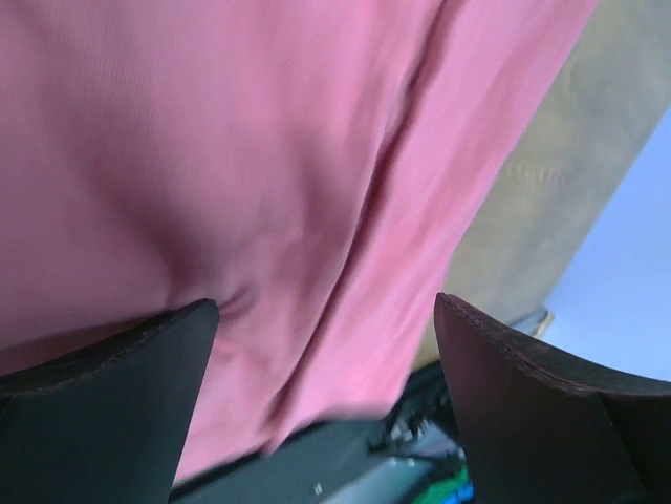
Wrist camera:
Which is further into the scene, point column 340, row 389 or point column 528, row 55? Point column 340, row 389
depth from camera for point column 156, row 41 0.096 metres
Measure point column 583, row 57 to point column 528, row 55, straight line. 0.087 metres
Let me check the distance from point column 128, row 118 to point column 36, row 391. 0.066 metres
